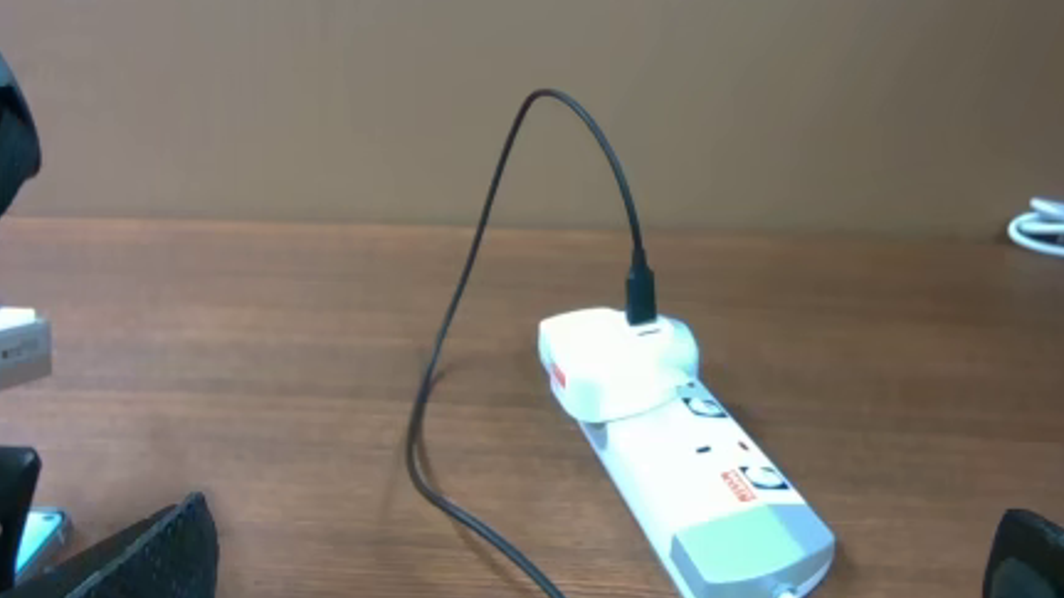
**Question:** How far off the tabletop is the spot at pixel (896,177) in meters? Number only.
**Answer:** 0.05

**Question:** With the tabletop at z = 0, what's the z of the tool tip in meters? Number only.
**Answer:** 0.18

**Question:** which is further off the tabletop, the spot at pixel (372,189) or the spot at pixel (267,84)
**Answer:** spot at pixel (267,84)

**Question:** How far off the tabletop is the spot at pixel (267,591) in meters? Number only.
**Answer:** 0.00

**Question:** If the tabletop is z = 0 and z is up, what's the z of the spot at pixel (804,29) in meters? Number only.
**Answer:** 0.16

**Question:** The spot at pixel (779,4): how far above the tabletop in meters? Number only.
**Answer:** 0.18

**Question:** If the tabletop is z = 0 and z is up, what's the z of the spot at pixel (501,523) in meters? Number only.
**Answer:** 0.00

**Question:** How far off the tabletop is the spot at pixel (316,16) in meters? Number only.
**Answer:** 0.16

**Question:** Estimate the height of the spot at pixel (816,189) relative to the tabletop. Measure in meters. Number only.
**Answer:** 0.03

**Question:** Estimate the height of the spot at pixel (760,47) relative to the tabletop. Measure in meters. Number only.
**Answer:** 0.15

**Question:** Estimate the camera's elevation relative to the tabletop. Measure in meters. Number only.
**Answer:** 0.25

